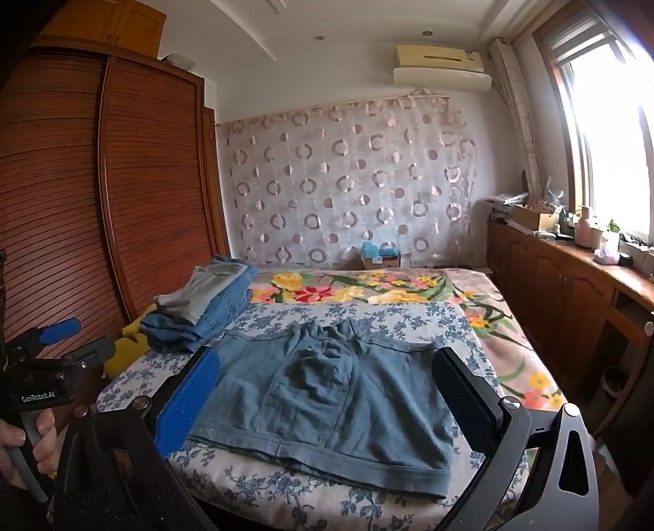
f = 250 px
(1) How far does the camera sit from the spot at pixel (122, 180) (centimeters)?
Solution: About 73.3 cm.
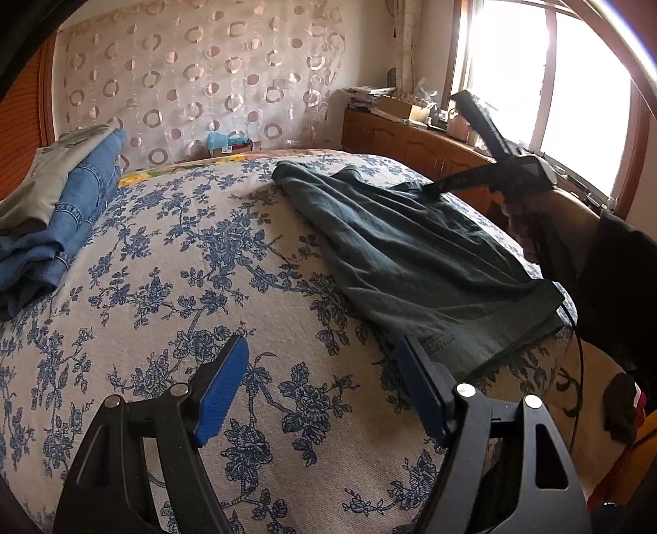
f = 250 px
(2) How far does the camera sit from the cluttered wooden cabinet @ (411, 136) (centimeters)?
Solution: About 139.4 cm.
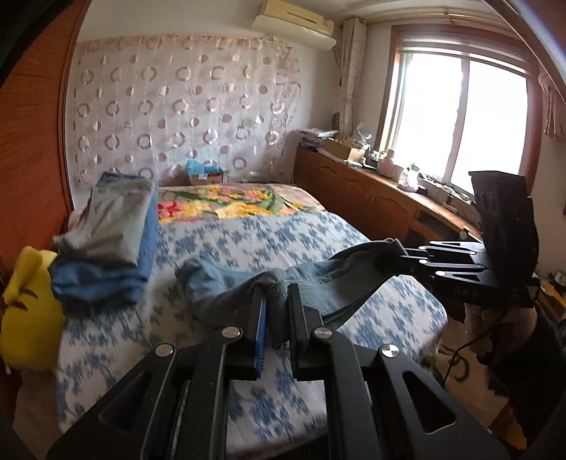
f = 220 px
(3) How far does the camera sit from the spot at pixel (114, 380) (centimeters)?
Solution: About 15.8 cm.
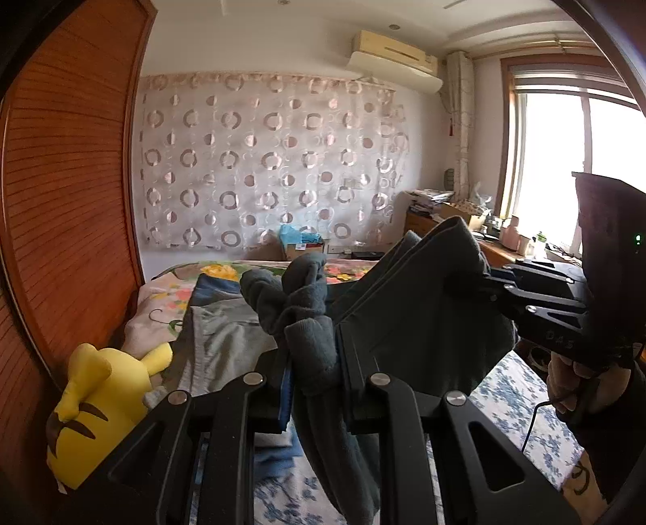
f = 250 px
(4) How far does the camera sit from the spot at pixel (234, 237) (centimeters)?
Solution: About 186.2 cm.
